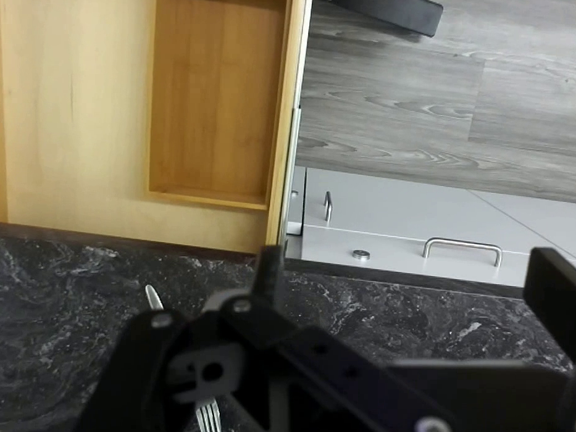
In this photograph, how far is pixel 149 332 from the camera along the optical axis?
4.15 inches

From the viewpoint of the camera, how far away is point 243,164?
60.5cm

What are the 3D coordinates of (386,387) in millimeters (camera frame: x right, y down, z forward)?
(17, 30, 77)

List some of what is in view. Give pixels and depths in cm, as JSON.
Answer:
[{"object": "fork", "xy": [154, 298], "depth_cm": 49.8}]

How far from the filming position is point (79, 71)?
1.953 feet

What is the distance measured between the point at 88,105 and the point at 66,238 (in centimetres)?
19.8

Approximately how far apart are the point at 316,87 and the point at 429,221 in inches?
24.17

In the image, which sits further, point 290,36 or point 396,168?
point 396,168

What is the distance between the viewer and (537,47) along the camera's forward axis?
3.993 feet

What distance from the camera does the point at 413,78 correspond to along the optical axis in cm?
125.9

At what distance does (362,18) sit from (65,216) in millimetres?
941

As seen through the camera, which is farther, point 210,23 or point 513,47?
point 513,47

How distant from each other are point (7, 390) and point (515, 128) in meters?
1.308

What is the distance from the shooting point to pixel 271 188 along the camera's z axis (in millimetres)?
546

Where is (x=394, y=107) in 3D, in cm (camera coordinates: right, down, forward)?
(30.5, -31.1, 128.2)

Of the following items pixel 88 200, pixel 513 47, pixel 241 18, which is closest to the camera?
pixel 241 18

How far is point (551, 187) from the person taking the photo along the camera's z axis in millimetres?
1312

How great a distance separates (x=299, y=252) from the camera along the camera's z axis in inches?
23.59
